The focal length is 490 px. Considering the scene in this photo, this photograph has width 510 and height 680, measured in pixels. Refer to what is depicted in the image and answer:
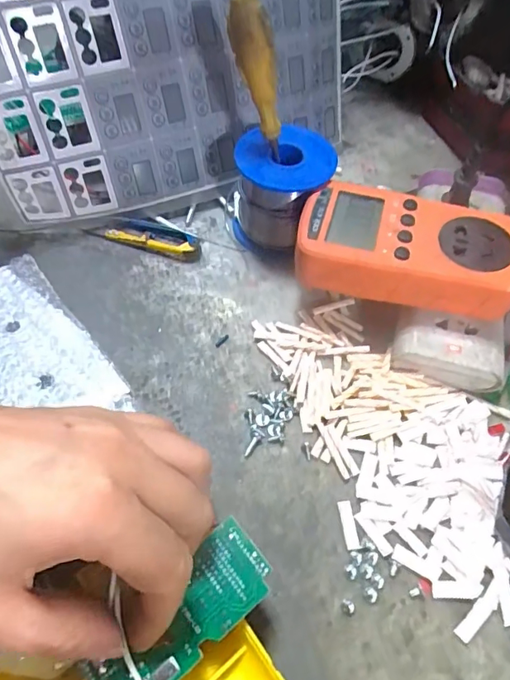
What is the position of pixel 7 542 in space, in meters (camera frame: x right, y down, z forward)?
(-0.071, 0.058, 0.143)

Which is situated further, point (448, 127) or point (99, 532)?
point (448, 127)

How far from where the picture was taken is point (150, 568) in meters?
0.16

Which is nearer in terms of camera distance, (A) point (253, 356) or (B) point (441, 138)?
(A) point (253, 356)

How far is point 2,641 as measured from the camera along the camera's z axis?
6.05 inches

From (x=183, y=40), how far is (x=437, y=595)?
34.9cm

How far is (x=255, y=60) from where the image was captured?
10.38 inches

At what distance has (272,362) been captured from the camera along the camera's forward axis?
0.973 ft

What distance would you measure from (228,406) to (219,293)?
0.08 meters

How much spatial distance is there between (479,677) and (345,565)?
7.1 centimetres

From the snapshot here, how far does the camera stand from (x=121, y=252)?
0.34 m

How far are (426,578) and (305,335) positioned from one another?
0.14 meters

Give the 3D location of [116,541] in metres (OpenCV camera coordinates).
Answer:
(-0.043, 0.062, 0.153)

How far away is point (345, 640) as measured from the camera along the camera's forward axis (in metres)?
0.22

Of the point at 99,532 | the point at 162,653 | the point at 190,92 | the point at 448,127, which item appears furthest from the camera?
the point at 448,127

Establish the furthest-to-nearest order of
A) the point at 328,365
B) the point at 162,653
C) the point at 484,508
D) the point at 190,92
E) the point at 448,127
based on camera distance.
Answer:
the point at 448,127, the point at 190,92, the point at 328,365, the point at 484,508, the point at 162,653

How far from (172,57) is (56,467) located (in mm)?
273

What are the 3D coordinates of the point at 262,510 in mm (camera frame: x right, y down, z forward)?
(4, 87, 250)

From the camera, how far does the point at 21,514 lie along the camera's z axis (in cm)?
14.4

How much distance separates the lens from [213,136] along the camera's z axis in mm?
345

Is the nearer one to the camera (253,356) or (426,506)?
(426,506)

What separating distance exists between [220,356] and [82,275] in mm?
112

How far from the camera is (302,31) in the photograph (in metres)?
0.34
